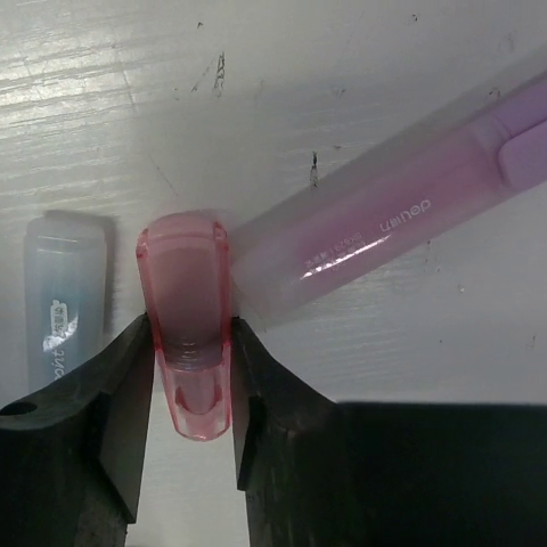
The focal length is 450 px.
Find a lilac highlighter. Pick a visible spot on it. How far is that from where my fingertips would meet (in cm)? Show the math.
Where the fingertips would meet: pixel (191, 327), depth ≈ 14.9 cm
Lilac highlighter: pixel (507, 153), depth ≈ 11.3 cm
Ahead = object depth - fingertip depth = 11.3 - 14.9 = -3.6 cm
Right of the fingertips ≈ 8.2 cm
Down from the fingertips ≈ -4.9 cm
Distance = sqrt(ahead^2 + right^2 + down^2) = sqrt((-3.6)^2 + 8.2^2 + (-4.9)^2) = 10.2 cm
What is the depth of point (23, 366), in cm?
15.8
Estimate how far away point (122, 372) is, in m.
0.095
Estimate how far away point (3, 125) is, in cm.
11.8
